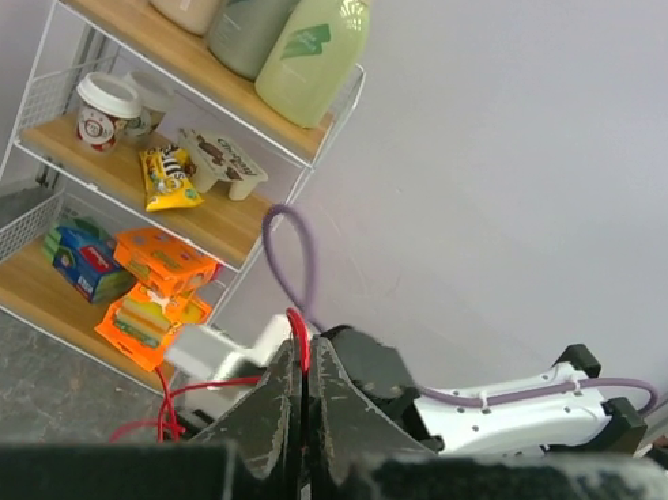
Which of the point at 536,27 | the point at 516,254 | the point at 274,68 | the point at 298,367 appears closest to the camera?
the point at 298,367

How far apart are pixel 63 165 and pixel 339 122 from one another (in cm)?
34.4

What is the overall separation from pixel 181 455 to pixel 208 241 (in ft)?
2.006

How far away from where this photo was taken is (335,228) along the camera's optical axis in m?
0.823

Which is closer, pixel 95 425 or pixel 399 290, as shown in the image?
pixel 95 425

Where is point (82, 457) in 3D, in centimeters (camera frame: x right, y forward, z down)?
(-1.6, 3.2, 1.3)

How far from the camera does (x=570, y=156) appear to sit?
0.705 m

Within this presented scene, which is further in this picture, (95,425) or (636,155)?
(636,155)

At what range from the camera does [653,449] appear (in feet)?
4.362

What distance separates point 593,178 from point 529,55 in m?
0.178

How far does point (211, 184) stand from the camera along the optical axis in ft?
2.284

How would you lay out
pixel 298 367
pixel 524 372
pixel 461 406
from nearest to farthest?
pixel 298 367, pixel 461 406, pixel 524 372

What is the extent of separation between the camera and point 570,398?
0.460 meters

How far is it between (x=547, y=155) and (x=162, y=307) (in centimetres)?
54.9

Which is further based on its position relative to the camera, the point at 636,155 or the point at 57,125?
the point at 636,155

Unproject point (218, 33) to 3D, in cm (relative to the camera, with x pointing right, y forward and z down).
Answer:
(-13.1, 61.0, -24.5)

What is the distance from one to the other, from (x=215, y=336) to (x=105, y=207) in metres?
0.650

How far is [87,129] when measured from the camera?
617 millimetres

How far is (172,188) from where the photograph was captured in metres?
0.614

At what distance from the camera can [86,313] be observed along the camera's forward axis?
748mm

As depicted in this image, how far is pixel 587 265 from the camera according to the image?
2.446 feet

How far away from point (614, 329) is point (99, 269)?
738 millimetres

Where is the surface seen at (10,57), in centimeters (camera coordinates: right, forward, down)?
(-45.5, 74.2, -27.1)
